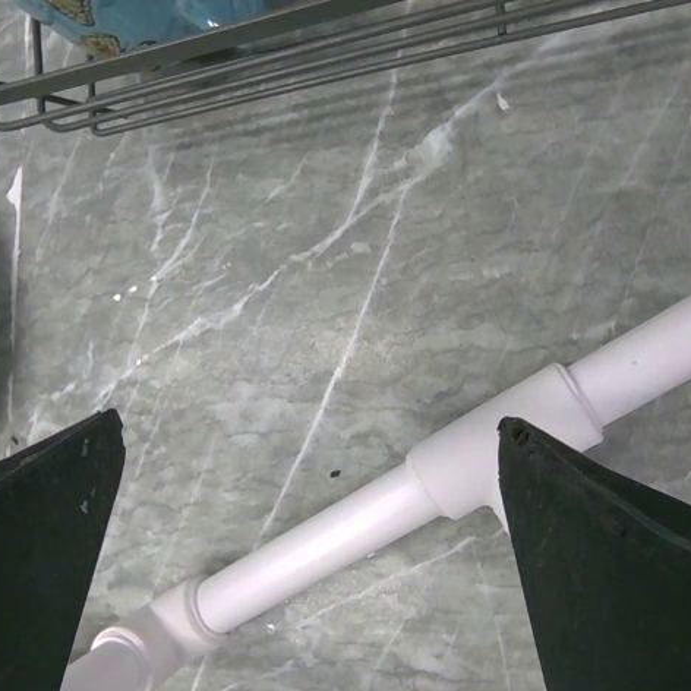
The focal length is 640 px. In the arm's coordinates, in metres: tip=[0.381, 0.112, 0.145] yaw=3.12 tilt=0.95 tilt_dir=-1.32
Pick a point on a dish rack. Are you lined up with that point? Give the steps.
Dish rack: pixel (321, 43)
Spot straight below the gripper: (429, 400)
Error right in the image: about -0.047 m
Error up in the image: about 0.162 m
Image right, in the arm's axes = (cos(yaw), sin(yaw)) = (cos(3.12), sin(3.12)) = (-1.000, 0.022)
Image up, in the arm's axes = (-sin(yaw), cos(yaw)) = (-0.022, -1.000)
Move = error right * image right + error up * image up = -0.047 * (-1.000, 0.022) + 0.162 * (-0.022, -1.000) = (0.043, -0.163) m
Goal = tip + move = (0.381, 0.112) + (0.043, -0.163) = (0.424, -0.051) m
Distance to move = sqrt(0.043^2 + (-0.163)^2) = 0.169 m
Lined up (within 0.02 m)? 0.169 >= 0.02, so no
